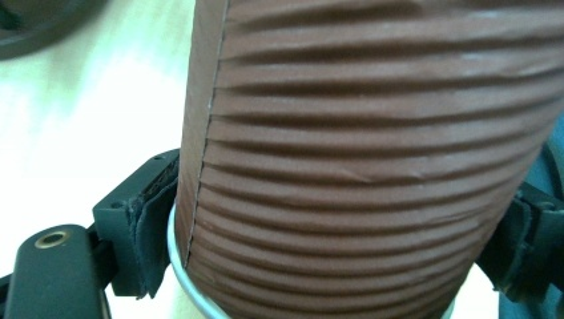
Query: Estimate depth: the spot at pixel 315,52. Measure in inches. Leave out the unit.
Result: 1.6
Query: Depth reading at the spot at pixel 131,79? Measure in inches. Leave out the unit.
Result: 5.4
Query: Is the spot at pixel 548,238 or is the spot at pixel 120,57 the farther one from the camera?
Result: spot at pixel 120,57
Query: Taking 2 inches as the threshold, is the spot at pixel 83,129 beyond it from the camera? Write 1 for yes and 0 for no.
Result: 1
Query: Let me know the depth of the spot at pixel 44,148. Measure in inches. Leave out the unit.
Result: 4.9
